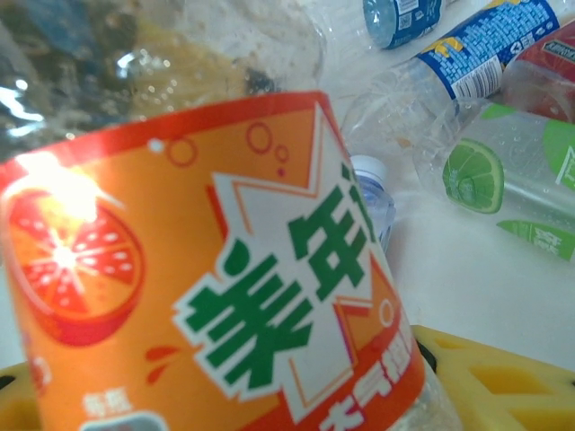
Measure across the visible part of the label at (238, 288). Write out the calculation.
Physical size ~ 5.5 cm
Endpoints: (24, 338), (383, 255)
Size in the image = sqrt((383 - 24)**2 + (338 - 255)**2) = 368 px
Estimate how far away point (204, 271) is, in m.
0.04
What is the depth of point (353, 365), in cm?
5.1
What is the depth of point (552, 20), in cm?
22.1
